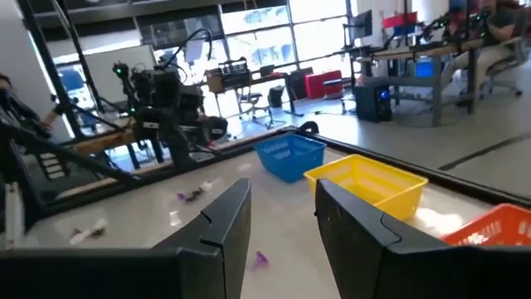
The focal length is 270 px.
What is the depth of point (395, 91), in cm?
348.7
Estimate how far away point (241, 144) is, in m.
0.85
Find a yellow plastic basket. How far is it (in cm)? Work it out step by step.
Pixel: (384, 185)
Opposite edges: (316, 167), (419, 199)
Size in the image = √((419 − 316)² + (199 − 167)²) = 108 px
True size ≈ 16.0 cm
Distance from the camera = focal length × true size ÷ size in the image = 270 × 16.0 ÷ 108 = 40.0 cm
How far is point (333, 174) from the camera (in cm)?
47.5
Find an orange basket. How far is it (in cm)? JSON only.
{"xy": [502, 227], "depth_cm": 28.6}
